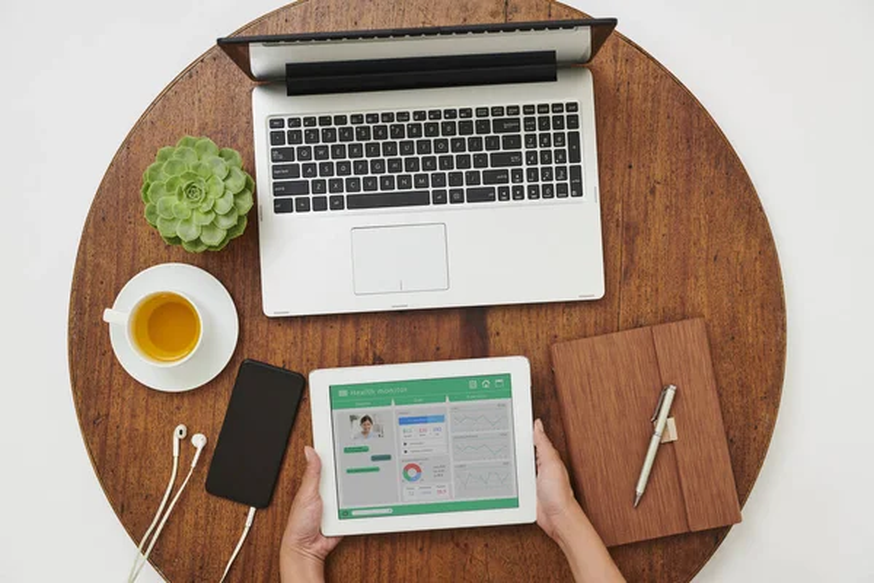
Operator: Tell me the distance from the camera to the wooden notebook.
Robot: 102.2 cm
Operator: How far is the spot at pixel (x=826, y=344) from where the picture was taken?
Robot: 115.3 cm
Operator: What's the depth to the laptop?
Robot: 103.2 cm
Operator: Tell me the distance from the viewpoint to the tablet.
Robot: 102.3 cm
